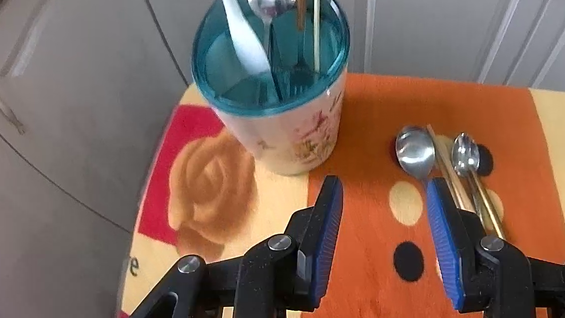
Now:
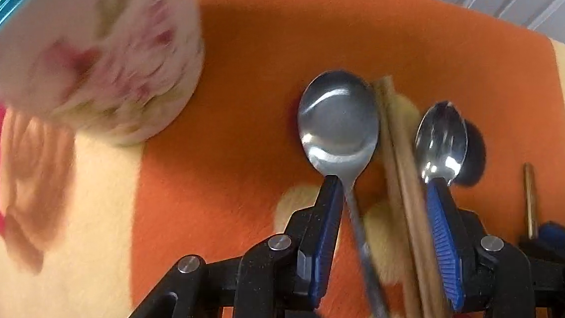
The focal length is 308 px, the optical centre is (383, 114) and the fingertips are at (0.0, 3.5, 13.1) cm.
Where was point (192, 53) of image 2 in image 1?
[333, 122]
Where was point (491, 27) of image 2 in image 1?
[488, 90]
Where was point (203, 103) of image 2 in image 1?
[338, 150]
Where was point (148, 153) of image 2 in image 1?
[312, 178]
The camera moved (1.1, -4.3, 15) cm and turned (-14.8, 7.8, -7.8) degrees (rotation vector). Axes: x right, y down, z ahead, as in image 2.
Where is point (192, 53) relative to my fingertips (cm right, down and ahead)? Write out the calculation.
Same point in image 1: (333, 122)
Lens distortion: too large to triangulate
Depth by eye ≈ 12.0 cm
Right of the camera ≈ -8.7 cm
Down from the camera ≈ -2.8 cm
Offset = (right, down, depth) - fingertips = (-8.7, -2.8, 12.0) - (0.0, 3.5, 13.1) = (-8.7, -6.3, -1.1) cm
Between the fingers? no
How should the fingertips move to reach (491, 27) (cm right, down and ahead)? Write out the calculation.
Same point in image 1: (488, 90)
Lens distortion: small
With the camera's turn undone = (488, 90) rotated by (14.8, -7.8, 7.8) degrees = (455, 21)
Shift in x = 455 - 491 = -36 px
Pixels from centre = 455 - 383 = 72 px
Depth = (focal length × move right - pixels from centre × move ahead) / shift = (308 × 1.1 - 72 × 15) / (-36) = (338.8 - 1080) / (-36) = -741.2 / (-36) = 20.6 cm
Right of the camera ≈ 7.8 cm
Down from the camera ≈ -6.3 cm
Offset = (right, down, depth) - fingertips = (7.8, -6.3, 20.6) - (0.0, 3.5, 13.1) = (7.8, -9.8, 7.5) cm
Between the fingers? no
